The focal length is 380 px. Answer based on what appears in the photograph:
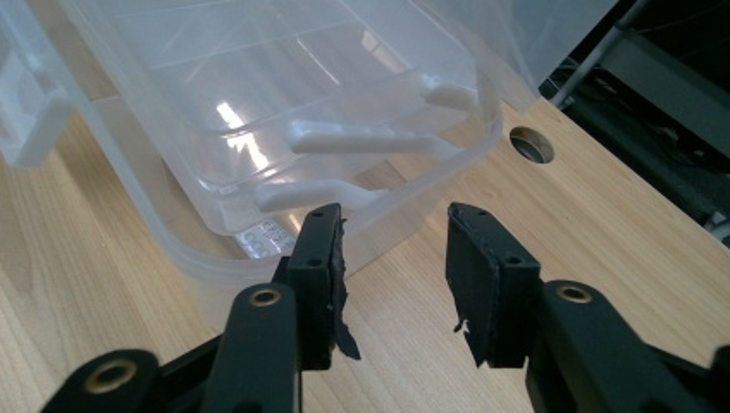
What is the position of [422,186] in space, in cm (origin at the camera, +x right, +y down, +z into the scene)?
(2.7, -0.9, 17.3)

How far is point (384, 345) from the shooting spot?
0.740 feet

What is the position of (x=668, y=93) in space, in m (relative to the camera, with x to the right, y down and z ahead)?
(1.085, -0.402, 1.323)

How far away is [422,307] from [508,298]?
7.04 inches

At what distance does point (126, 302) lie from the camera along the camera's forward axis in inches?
8.03

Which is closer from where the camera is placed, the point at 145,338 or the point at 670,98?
the point at 145,338

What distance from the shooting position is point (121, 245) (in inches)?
8.65

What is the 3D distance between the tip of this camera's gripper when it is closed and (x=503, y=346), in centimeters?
4.7

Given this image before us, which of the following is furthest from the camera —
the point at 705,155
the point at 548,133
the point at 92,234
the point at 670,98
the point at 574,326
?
the point at 705,155

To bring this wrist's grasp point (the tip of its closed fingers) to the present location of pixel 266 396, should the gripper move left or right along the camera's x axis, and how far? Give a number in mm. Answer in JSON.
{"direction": "left", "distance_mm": 21}

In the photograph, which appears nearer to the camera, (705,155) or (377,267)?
(377,267)

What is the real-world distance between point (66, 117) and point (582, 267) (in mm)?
349

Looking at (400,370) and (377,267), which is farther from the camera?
(377,267)

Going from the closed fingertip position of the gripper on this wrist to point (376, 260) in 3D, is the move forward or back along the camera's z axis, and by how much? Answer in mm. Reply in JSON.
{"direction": "forward", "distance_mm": 143}

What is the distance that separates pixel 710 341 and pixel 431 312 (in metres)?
0.23

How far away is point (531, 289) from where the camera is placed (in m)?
0.07

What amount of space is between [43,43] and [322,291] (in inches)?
7.19

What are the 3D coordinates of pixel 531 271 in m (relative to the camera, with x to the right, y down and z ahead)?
(0.032, 0.012, 0.071)

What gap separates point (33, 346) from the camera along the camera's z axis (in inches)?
7.22

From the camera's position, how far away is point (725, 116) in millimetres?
1235

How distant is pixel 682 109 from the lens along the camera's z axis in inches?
51.81

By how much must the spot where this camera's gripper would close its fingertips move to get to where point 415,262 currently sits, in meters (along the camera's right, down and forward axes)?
(0.027, 0.032, 0.149)

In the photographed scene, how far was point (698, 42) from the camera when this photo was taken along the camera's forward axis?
1.40 meters

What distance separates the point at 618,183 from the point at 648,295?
121mm

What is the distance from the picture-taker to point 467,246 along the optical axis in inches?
3.43

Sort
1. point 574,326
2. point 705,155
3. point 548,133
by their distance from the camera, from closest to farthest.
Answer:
point 574,326 < point 548,133 < point 705,155
